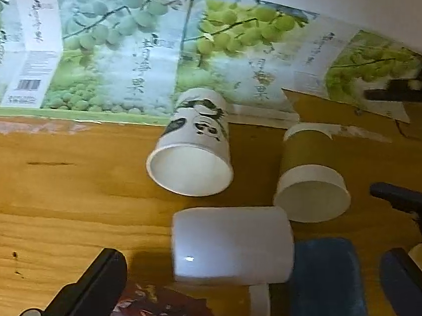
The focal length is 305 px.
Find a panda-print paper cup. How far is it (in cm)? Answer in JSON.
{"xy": [195, 143], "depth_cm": 23.6}
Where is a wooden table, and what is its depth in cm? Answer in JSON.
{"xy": [1, 210], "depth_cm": 21.5}
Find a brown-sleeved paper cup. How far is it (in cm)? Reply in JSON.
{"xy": [312, 175], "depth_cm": 26.1}
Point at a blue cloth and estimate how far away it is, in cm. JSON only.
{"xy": [329, 296], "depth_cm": 22.1}
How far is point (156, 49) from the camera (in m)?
0.35
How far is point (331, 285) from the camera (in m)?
0.23
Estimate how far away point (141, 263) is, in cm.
24.1
